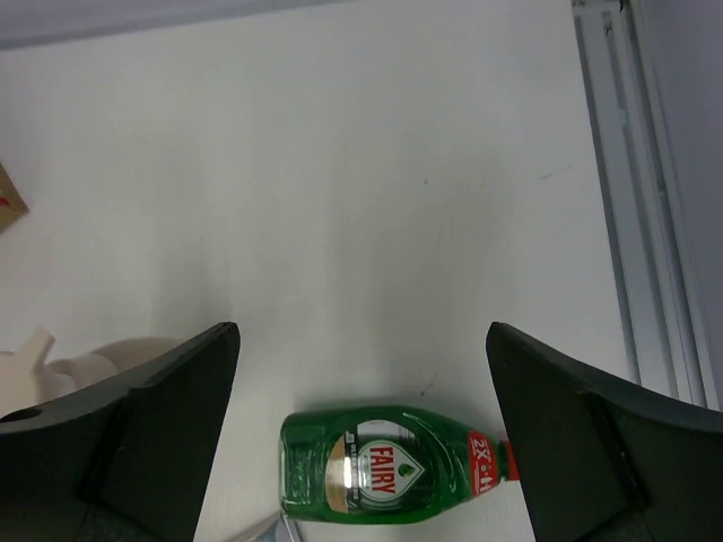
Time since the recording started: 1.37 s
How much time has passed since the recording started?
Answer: 1.37 seconds
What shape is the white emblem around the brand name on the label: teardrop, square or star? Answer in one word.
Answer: Teardrop
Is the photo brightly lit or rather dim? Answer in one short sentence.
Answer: The photo is rather dim, with soft grey light.
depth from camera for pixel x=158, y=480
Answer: 9.5cm
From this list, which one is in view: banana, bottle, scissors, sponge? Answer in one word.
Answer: Bottle
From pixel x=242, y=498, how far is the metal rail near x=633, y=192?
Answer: 46.0cm
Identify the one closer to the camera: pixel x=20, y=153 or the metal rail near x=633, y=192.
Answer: The metal rail near x=633, y=192
